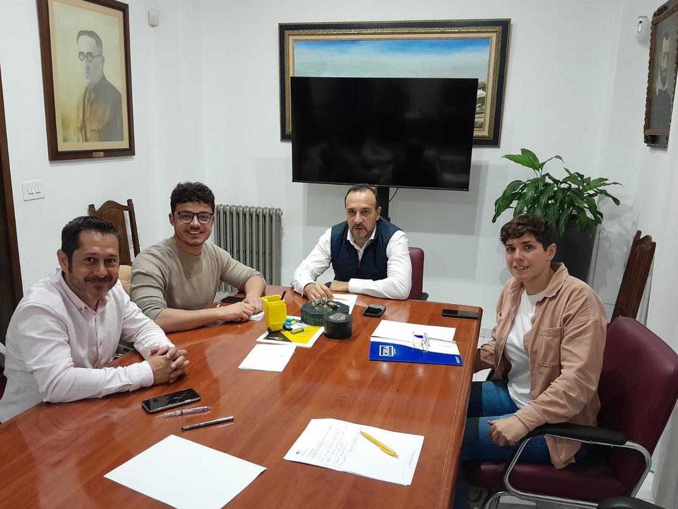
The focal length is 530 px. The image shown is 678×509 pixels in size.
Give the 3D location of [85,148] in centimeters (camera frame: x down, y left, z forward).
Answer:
(-72, 171, 359)

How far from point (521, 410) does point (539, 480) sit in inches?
8.6

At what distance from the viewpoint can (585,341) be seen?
64.4 inches

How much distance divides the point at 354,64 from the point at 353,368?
9.74 feet

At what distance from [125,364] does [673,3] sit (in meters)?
3.12

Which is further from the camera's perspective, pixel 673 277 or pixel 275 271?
pixel 275 271

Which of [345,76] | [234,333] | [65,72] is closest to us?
[234,333]

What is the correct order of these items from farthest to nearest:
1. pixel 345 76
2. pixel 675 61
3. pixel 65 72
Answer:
pixel 345 76
pixel 65 72
pixel 675 61

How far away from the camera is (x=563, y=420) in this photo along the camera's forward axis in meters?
1.60

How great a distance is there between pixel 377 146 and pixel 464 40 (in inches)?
38.2

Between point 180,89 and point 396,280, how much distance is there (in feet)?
8.94

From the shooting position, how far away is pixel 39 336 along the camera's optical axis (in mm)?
1453

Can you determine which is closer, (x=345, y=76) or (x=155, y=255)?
(x=155, y=255)

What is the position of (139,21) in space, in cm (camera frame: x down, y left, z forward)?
(-175, 150, 400)

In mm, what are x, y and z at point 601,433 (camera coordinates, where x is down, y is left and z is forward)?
(507, -743, 1504)

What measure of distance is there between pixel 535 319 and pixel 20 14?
319 centimetres

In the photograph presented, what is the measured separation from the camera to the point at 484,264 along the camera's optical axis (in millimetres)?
4142

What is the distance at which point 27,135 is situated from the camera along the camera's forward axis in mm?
3149

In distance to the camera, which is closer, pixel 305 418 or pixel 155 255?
pixel 305 418

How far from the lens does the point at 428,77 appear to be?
390cm

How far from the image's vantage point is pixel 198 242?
7.32 ft

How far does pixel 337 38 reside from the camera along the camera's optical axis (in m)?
4.03

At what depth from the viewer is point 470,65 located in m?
3.84
